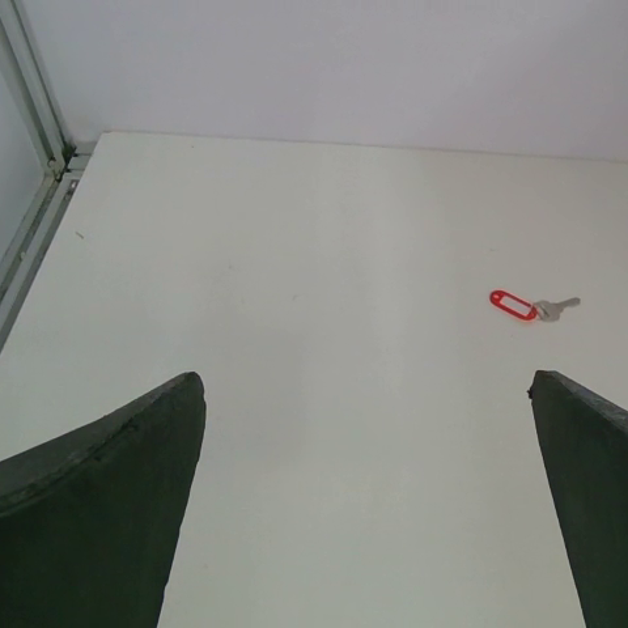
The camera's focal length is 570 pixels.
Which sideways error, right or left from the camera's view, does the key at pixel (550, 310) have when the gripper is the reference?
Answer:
right
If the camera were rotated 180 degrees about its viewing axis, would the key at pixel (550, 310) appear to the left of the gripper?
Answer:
yes
